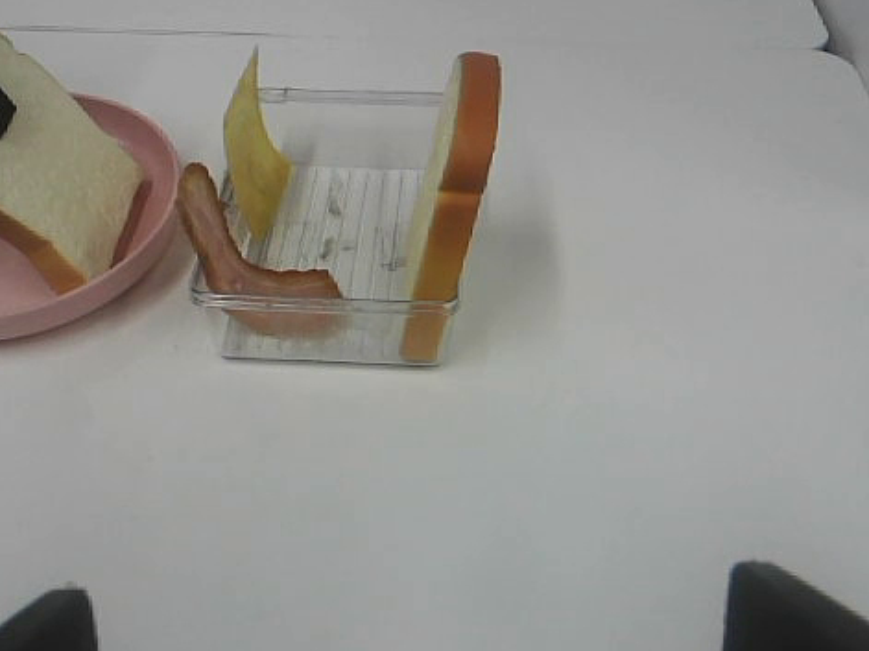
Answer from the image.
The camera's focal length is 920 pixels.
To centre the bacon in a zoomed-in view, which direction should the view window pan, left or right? left
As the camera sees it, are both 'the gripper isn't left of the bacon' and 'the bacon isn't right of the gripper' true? yes
